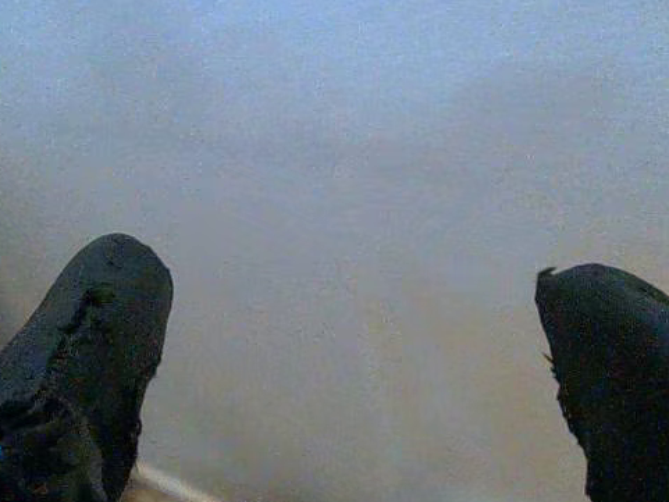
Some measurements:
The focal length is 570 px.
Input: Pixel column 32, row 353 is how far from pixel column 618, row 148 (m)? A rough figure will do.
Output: 0.19 m
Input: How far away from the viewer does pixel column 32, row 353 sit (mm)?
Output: 66 mm
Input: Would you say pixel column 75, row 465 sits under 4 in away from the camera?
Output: yes
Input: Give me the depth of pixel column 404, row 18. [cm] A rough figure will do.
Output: 19 cm
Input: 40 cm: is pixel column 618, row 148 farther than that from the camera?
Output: no
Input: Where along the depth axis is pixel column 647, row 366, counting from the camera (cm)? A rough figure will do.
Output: 8 cm
